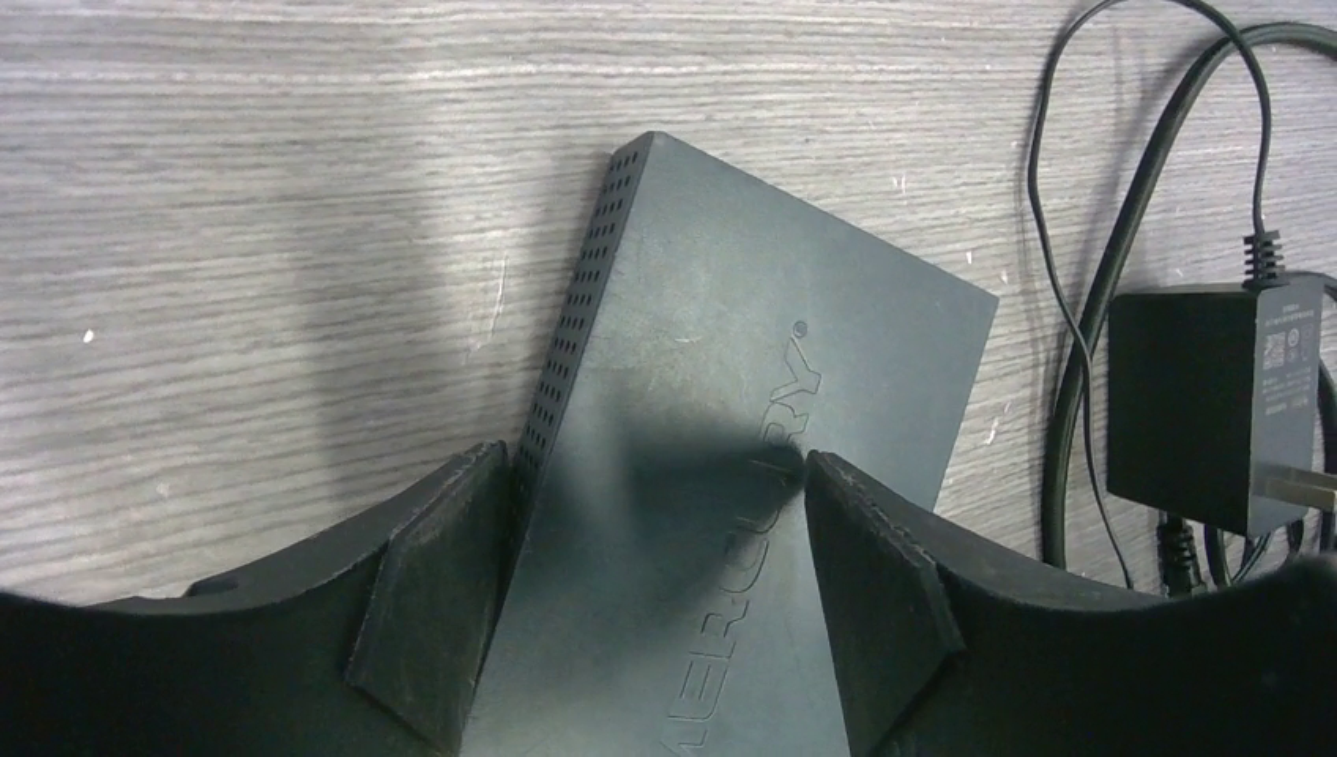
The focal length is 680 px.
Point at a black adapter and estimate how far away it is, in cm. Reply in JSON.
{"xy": [1213, 346], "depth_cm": 19.6}
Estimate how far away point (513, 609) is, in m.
0.133
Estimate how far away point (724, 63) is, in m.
0.161
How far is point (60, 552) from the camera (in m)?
0.122
